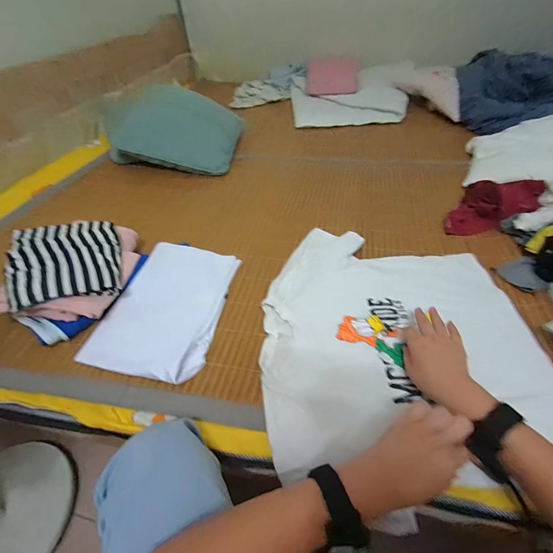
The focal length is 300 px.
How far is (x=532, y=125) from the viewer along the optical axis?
35.11 inches

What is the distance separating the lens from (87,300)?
52.8 cm

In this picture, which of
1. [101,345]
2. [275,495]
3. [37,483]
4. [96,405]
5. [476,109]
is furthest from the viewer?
[476,109]

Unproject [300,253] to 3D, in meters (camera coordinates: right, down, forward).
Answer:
(0.057, -0.055, 0.688)

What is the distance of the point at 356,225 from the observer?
74.2 centimetres

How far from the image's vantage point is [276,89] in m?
1.46

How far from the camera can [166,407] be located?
45.2 centimetres

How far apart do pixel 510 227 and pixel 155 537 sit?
81.6 centimetres

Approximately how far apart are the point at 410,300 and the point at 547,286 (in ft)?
0.85

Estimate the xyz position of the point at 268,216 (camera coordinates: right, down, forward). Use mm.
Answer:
(-23, -166, 822)

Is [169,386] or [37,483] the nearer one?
[169,386]

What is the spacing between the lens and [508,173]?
0.97 m

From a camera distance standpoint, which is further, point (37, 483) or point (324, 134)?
point (324, 134)

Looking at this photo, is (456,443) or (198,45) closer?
(456,443)

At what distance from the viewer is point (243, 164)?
3.327 ft

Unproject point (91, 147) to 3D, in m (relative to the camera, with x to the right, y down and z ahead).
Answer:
(-0.642, -0.448, 1.026)

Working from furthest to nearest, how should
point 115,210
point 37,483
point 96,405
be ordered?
point 115,210, point 37,483, point 96,405

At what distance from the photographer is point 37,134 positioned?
0.93 metres

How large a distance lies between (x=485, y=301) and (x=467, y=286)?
0.04 metres

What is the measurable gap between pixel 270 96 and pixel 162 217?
97.1cm

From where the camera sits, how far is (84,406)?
458 millimetres

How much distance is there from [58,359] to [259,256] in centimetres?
42.4

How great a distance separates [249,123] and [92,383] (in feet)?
3.76
